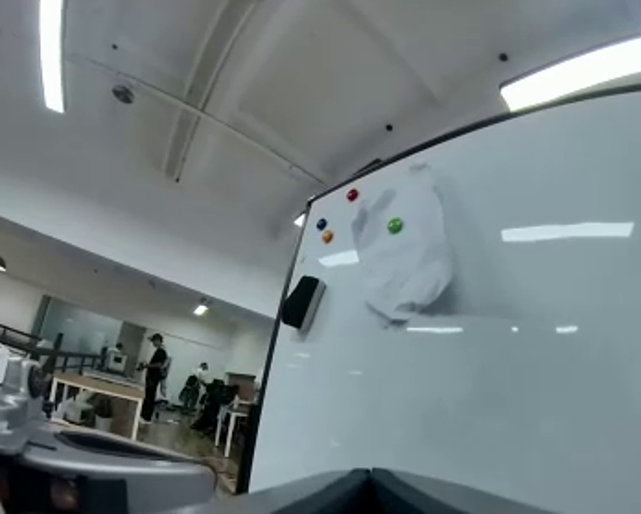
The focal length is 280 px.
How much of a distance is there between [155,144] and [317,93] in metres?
1.90

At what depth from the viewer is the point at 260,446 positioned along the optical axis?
1.677 feet

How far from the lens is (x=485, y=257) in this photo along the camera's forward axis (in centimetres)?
36.0

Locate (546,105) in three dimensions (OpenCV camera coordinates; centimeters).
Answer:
(39.0, -30.8, 40.6)

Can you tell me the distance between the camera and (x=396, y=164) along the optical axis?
0.62 metres

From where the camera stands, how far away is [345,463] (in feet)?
1.15

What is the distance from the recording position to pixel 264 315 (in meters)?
3.74

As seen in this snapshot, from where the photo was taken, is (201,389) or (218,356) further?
(218,356)

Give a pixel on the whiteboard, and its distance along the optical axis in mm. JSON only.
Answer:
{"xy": [603, 380], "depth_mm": 177}

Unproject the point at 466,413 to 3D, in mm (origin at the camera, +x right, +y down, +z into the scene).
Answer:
(175, 183, 267)

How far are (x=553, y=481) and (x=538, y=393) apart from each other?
0.328 ft

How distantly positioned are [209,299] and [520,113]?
3645mm

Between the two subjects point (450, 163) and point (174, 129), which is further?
point (174, 129)

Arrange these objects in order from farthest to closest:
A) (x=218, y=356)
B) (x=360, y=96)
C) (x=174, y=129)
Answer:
(x=218, y=356) > (x=174, y=129) > (x=360, y=96)

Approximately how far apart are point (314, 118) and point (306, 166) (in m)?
0.61

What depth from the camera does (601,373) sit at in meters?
0.18

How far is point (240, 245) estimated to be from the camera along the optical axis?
12.209 feet

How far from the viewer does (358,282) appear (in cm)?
52.7
